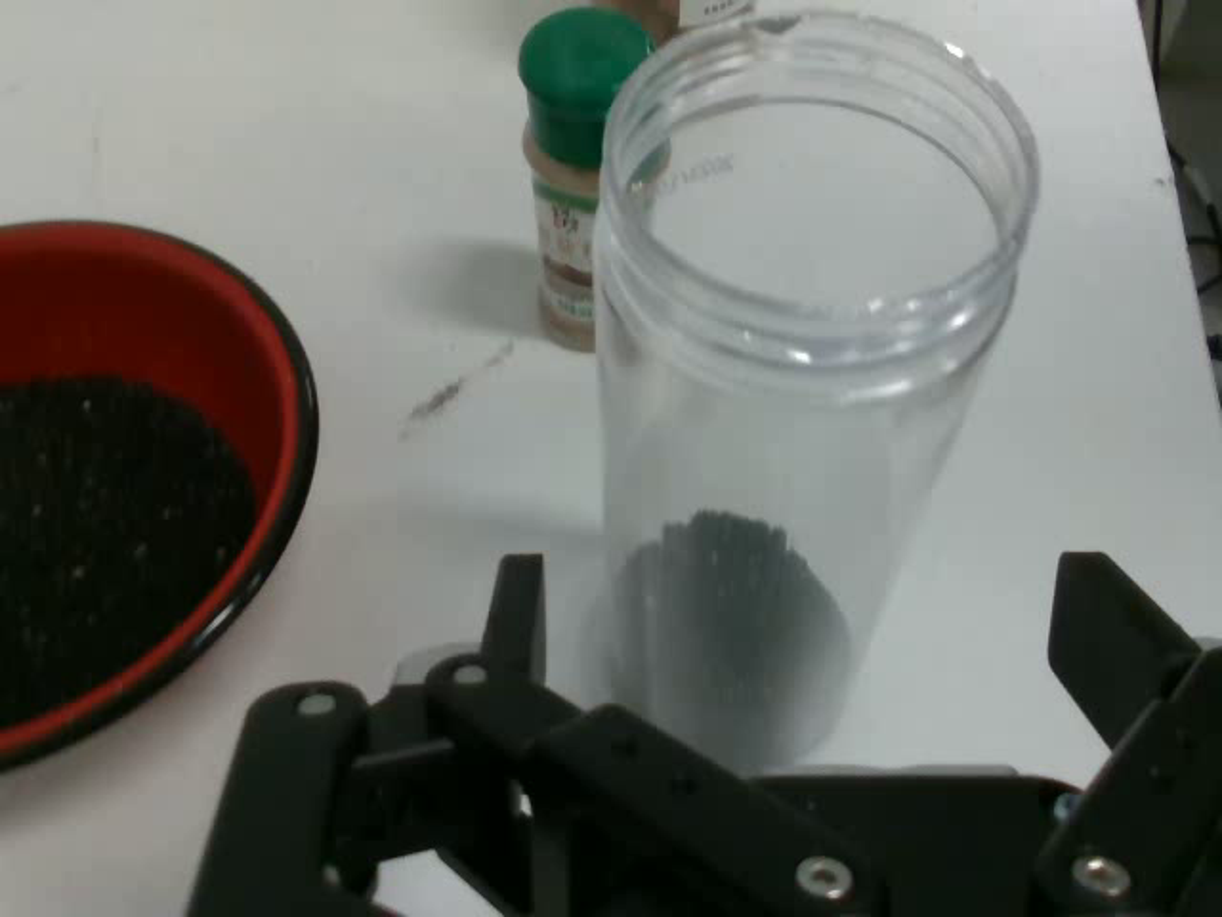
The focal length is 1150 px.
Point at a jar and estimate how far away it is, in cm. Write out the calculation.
Pixel: (860, 276)
Edge pixels: (598, 345), (955, 430)
Apparent span = √((955 - 598)² + (430 - 345)²) = 367 px
Real span ≈ 5.9 cm
Distance from the camera = focal length · real span / apparent span = 1150 · 5.9 / 367 = 18.5 cm
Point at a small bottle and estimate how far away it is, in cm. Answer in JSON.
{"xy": [579, 56], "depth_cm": 29.3}
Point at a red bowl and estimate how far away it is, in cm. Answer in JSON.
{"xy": [134, 304], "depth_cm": 32.8}
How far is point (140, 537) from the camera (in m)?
0.31
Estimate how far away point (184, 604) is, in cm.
29.8
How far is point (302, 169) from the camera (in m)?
0.42
